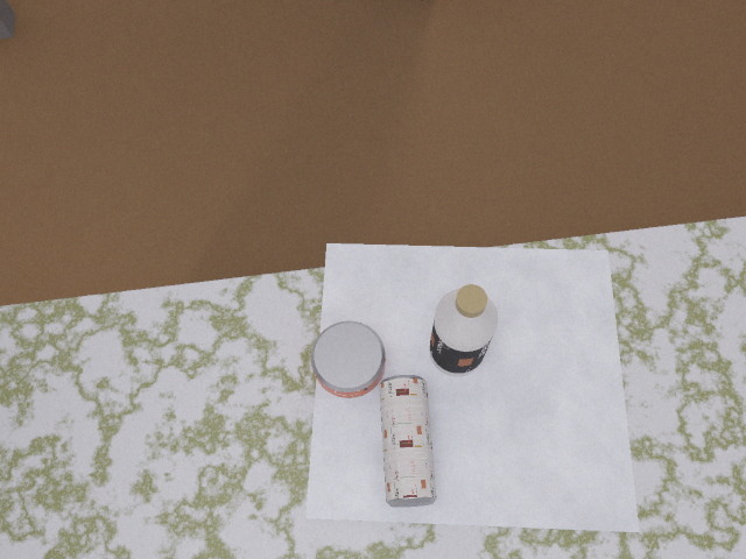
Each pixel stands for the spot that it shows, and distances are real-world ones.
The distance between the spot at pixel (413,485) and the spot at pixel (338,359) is 162 millimeters.
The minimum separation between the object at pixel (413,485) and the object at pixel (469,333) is 27 millimeters.
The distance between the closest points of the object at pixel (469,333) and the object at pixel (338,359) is 53 millimeters.
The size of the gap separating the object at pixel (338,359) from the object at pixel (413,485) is 6 millimeters.
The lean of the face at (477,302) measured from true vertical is 89 degrees.
